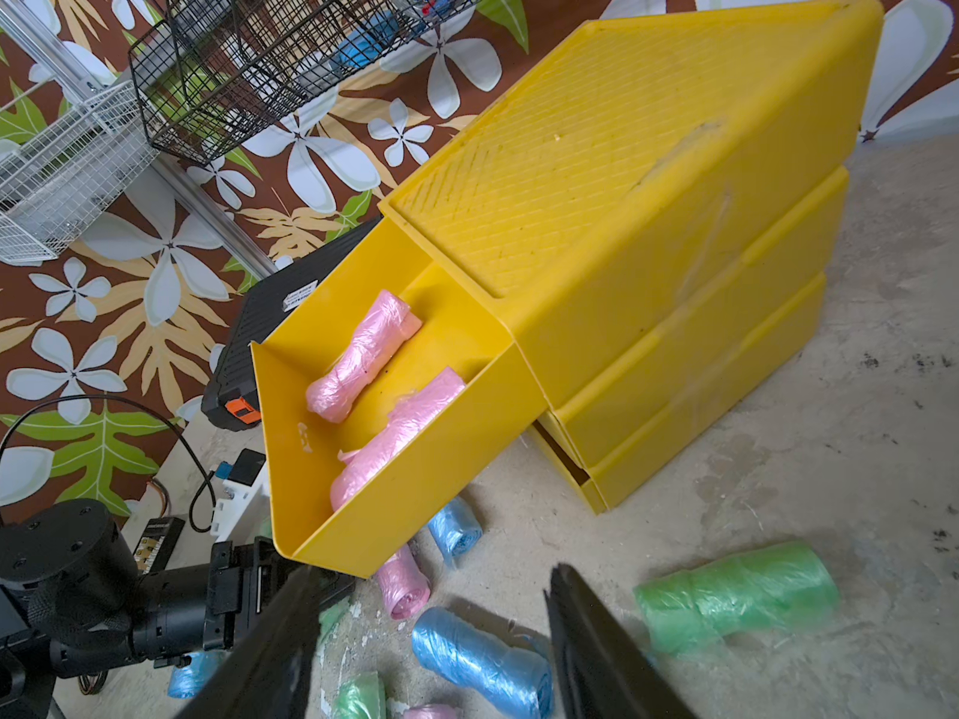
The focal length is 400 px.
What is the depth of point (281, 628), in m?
0.073
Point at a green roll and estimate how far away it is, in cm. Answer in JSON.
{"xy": [771, 588], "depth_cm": 22.6}
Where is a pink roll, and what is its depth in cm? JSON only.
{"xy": [388, 325], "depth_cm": 29.6}
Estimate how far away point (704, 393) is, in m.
0.277
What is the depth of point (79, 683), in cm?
49.8
